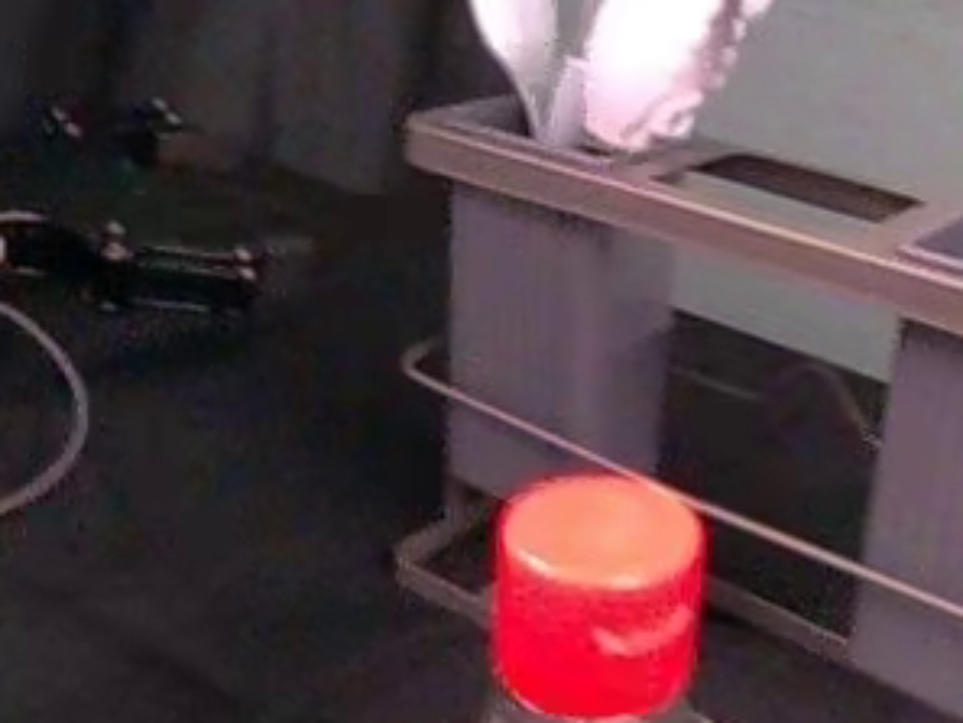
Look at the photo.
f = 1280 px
### The red cap at x=601, y=556: how wide (centimetres)? Round it.
3 cm, roughly.

### How far does the red cap at x=601, y=556 lie from the point of view of this shot (centimetres)? Round it.
Somewhere near 18 cm.

